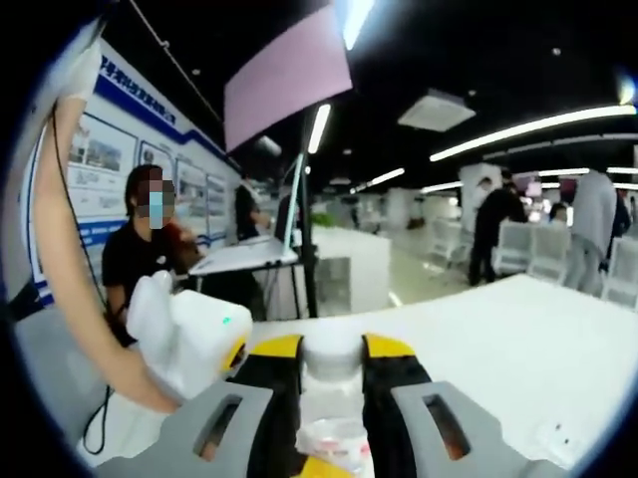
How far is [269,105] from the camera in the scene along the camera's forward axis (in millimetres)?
508

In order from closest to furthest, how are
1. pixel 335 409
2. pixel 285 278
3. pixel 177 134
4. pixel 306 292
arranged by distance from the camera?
pixel 335 409 → pixel 306 292 → pixel 285 278 → pixel 177 134

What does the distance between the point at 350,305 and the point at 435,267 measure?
2.263 metres

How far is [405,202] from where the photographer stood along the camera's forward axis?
487.4 centimetres

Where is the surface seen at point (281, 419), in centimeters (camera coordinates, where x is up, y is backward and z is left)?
(-6.0, -5.1, 1.6)

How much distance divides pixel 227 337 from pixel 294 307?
1.645 m

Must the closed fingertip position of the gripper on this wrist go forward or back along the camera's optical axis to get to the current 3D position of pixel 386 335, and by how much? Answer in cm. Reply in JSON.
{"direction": "forward", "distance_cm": 26.0}

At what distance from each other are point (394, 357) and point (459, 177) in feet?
17.257

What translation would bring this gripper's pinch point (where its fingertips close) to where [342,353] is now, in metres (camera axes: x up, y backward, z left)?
(-0.001, 0.031, 0.005)

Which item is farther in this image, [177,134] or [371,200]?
[371,200]

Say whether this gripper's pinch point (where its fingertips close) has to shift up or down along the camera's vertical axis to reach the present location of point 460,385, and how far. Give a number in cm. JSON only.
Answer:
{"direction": "down", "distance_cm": 15.1}

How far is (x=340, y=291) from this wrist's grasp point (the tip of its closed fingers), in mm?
1903

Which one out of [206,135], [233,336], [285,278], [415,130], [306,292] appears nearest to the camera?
[233,336]

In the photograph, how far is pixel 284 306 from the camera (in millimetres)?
1666

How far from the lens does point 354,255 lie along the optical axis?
1.834 m

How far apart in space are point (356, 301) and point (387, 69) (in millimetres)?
2690

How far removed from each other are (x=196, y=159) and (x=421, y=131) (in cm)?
404.8

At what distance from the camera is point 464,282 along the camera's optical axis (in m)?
2.556

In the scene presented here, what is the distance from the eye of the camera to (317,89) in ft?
1.326

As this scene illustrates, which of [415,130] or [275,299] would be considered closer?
[275,299]

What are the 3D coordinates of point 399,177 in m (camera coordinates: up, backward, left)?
(1.596, -4.813, -1.712)

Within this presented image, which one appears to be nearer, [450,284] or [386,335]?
[386,335]

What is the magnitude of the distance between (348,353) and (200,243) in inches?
124.58

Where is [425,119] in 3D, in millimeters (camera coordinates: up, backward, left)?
(1889, -2576, -1458)

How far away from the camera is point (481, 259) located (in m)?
2.193

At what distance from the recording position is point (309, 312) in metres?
0.699

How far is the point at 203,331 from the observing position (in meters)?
0.091
